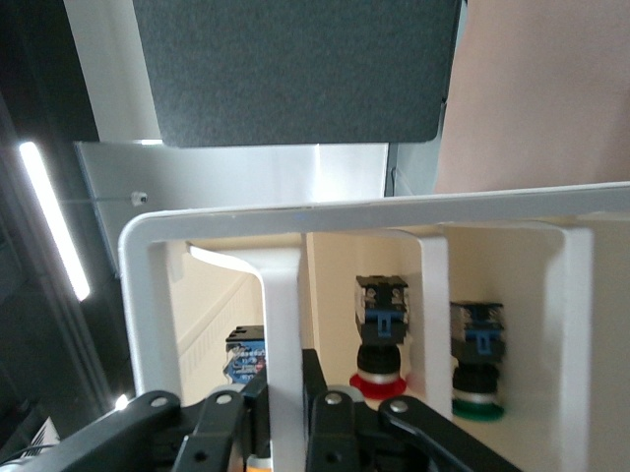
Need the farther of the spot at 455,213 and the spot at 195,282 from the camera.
The spot at 195,282
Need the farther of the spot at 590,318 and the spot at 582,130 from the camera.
The spot at 582,130
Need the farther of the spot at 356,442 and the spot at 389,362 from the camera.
The spot at 389,362
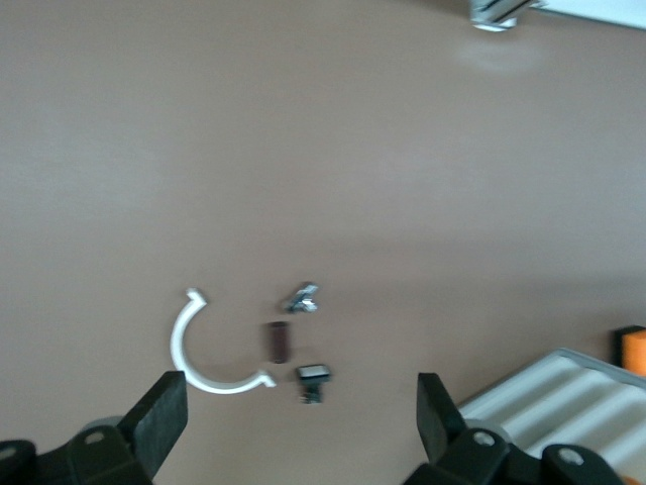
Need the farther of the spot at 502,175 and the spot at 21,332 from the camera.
The spot at 502,175
